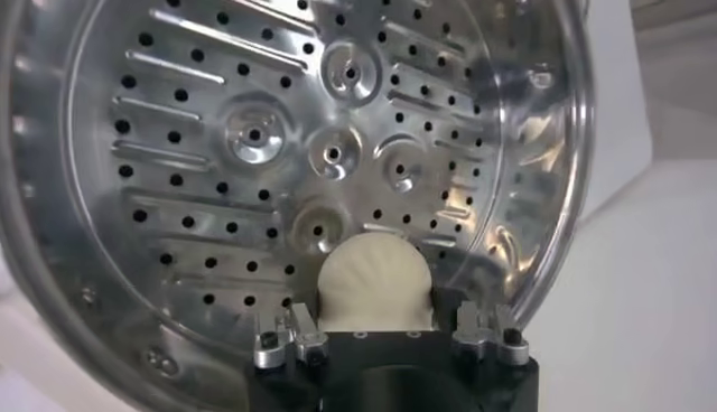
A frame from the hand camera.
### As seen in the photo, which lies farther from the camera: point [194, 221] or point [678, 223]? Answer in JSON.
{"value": "point [678, 223]"}

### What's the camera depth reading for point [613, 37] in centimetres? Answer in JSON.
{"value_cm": 54.0}

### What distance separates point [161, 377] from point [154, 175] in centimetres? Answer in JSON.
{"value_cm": 10.4}

